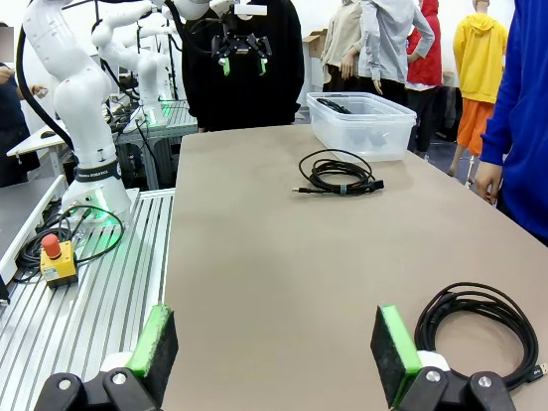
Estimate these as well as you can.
Input: Which has the larger depth value, pixel (169, 196) or pixel (14, 280)?
Output: Pixel (169, 196).
Input: Which has the larger depth value, pixel (503, 287) or pixel (190, 120)?
Output: Pixel (190, 120).
Input: Which has the larger depth value, pixel (13, 143) or pixel (187, 226)?
Output: Pixel (13, 143).
Input: At what distance from the camera does pixel (279, 30) appear, in metres?
Output: Around 1.104 metres.
